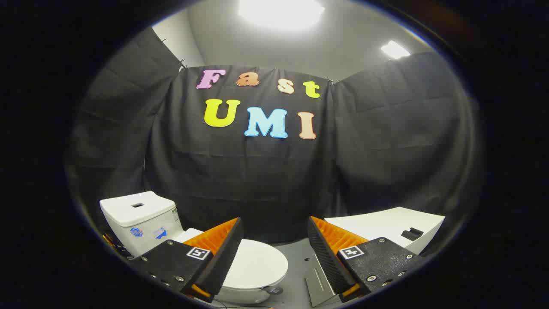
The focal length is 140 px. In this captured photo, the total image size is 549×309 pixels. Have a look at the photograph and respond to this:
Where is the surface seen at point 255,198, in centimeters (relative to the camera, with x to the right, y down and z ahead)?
(-17.7, 35.2, 106.7)

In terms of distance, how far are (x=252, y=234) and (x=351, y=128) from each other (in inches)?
53.76

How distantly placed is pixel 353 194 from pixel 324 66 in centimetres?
201.1

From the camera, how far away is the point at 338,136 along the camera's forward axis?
1231 mm

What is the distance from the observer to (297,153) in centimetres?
121.9

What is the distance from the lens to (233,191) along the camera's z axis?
3.387 ft

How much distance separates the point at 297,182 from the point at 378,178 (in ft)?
2.178

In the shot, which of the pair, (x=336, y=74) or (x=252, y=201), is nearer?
(x=252, y=201)

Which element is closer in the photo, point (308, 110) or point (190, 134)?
point (190, 134)

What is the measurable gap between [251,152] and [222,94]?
0.757m

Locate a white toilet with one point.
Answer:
(240, 274)

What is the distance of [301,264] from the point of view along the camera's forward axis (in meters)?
0.704

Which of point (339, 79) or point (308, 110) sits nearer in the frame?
point (308, 110)

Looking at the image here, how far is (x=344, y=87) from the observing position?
127.2 centimetres

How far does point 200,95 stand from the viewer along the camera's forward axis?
3.604ft

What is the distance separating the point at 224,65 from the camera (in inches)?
49.16

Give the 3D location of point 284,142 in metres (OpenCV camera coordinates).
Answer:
(0.052, -0.178, 1.205)

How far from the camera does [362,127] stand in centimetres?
101.4

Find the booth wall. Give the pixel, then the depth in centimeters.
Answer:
(257, 180), 109.3 centimeters
